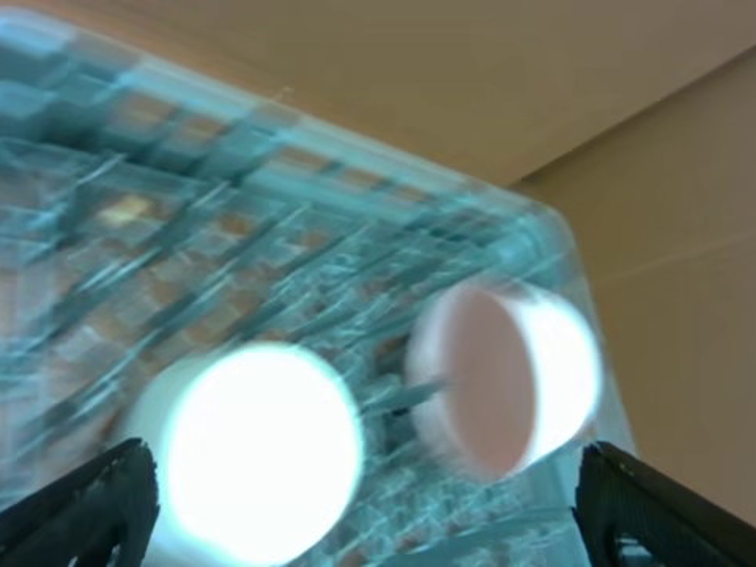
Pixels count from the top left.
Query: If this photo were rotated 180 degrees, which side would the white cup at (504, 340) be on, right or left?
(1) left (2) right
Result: 1
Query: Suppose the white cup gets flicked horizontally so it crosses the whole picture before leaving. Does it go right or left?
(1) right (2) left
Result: 2
